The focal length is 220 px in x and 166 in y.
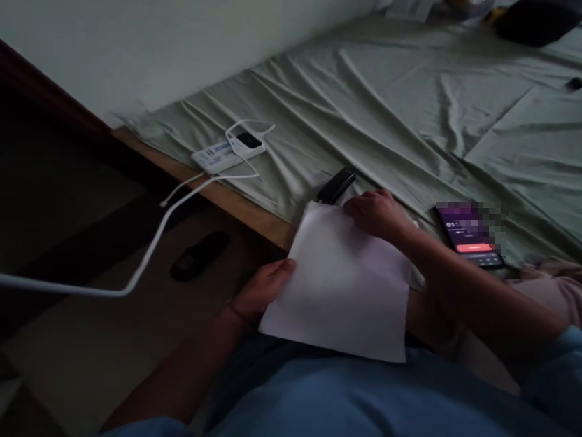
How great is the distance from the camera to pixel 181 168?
50.8 cm

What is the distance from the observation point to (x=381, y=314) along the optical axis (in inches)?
11.67

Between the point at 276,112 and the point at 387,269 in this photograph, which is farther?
the point at 276,112

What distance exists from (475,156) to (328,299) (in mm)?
519

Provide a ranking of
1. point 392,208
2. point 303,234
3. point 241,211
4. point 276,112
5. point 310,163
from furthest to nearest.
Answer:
point 276,112, point 310,163, point 241,211, point 303,234, point 392,208

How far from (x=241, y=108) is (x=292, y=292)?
0.60 metres

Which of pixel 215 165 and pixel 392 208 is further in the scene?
pixel 215 165

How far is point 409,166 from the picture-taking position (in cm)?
46.8

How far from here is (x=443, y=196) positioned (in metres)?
0.43

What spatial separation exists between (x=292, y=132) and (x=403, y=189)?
12.26 inches

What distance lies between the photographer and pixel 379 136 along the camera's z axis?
20.08 inches

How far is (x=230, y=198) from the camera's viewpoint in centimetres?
46.1

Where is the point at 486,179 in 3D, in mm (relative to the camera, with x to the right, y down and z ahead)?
(418, -110, 435)

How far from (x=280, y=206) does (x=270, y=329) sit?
274 millimetres

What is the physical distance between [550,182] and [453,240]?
1.008ft

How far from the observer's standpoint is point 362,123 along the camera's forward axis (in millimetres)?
533

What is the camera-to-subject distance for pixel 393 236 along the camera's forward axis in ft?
1.01

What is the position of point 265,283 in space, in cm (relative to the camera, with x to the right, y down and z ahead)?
(-3.8, 13.2, 33.4)

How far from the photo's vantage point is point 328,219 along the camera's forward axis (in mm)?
391

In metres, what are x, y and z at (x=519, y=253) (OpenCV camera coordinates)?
(0.420, 0.085, 0.358)

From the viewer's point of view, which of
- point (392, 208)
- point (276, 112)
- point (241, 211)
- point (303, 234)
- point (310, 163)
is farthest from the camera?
point (276, 112)

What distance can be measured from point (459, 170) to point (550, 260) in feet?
0.91

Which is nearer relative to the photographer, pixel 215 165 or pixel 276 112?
pixel 215 165
